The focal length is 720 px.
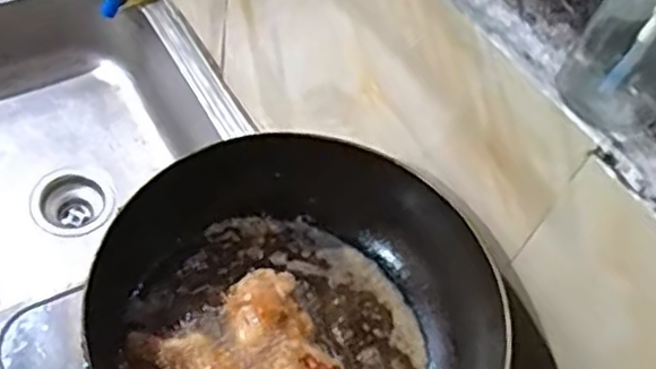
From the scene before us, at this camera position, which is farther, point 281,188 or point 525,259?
point 281,188

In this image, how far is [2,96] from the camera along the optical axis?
3.296 ft

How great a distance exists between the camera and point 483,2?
510 mm

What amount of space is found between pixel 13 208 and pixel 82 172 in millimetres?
110

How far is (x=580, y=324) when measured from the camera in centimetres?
50.5

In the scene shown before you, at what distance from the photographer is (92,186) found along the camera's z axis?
0.974 meters

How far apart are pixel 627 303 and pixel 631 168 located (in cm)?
8.4

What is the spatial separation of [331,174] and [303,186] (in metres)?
0.026

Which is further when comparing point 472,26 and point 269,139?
point 269,139

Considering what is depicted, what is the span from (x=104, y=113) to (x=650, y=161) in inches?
31.14

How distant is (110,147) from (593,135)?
0.749 metres

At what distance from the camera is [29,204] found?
3.003 ft

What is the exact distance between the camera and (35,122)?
3.327 ft

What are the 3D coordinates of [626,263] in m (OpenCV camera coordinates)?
(0.169, 0.046, 0.455)

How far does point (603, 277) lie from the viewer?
47.6 centimetres

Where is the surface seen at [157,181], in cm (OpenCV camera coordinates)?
(-12.8, -0.2, 52.7)

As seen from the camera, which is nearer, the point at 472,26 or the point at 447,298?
the point at 472,26

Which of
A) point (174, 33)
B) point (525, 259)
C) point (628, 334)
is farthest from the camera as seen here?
point (174, 33)

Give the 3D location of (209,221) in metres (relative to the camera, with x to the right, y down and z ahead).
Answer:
(-0.100, 0.031, 0.597)

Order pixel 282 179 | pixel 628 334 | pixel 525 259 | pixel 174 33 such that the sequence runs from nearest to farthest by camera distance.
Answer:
pixel 628 334
pixel 525 259
pixel 282 179
pixel 174 33

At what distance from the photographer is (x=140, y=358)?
20.39 inches

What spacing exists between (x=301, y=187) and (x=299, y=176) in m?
0.010

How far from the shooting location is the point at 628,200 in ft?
1.428
